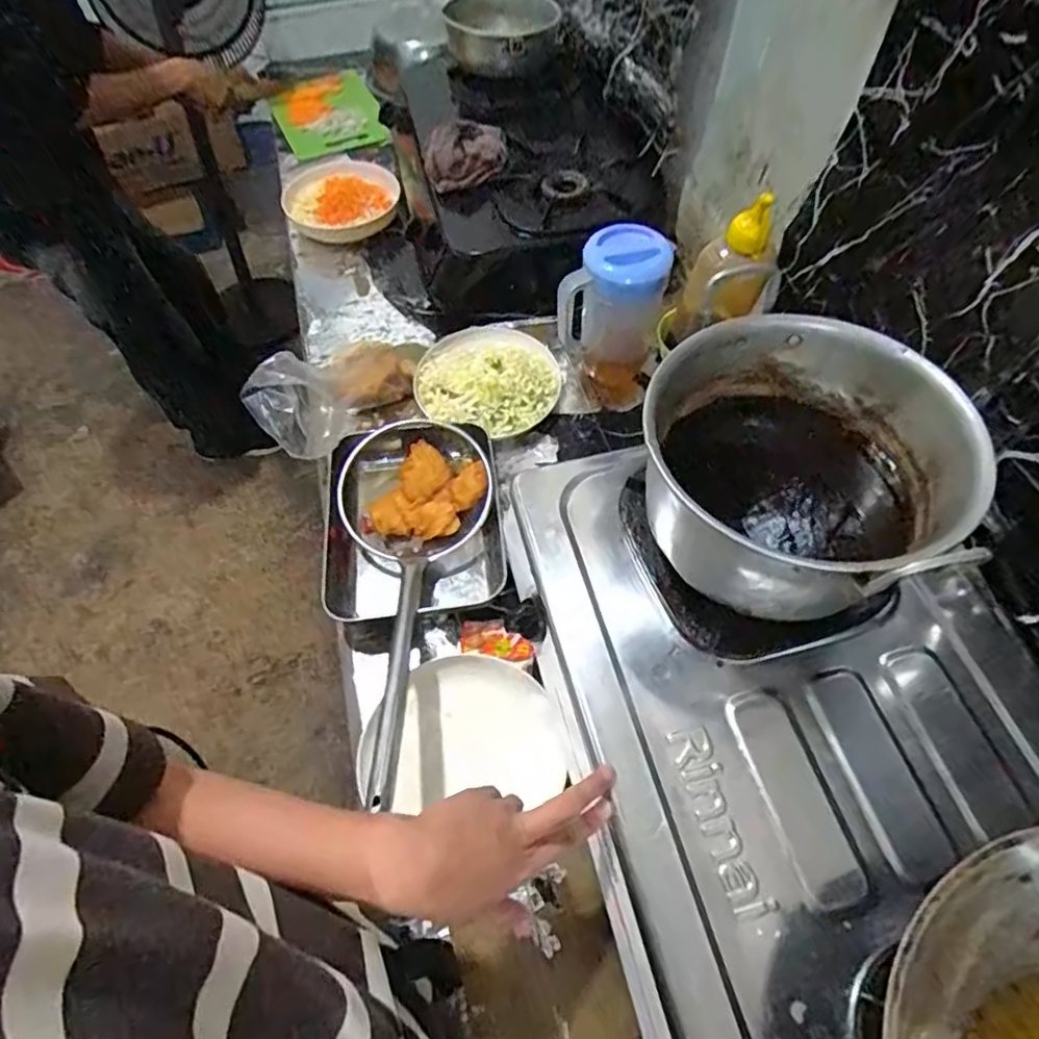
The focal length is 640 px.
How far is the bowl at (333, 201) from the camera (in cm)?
115.1
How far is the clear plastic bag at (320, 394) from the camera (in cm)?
81.4
